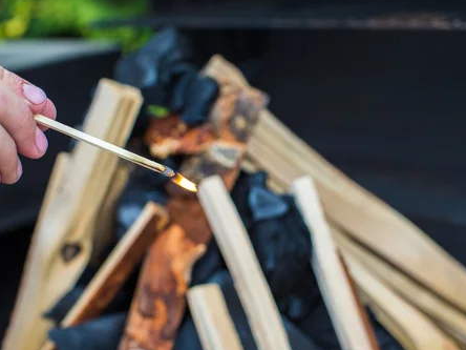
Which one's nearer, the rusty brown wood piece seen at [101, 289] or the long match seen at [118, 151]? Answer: the long match
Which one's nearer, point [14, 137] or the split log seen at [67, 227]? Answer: point [14, 137]
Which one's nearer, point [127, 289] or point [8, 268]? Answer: point [127, 289]
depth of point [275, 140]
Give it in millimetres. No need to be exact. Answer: around 597 millimeters
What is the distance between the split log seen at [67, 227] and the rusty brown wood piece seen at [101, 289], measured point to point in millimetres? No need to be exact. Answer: around 56 millimeters
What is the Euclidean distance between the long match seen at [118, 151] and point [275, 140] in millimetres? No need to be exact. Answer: around 252 millimeters
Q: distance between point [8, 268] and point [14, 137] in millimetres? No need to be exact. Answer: around 378 millimeters
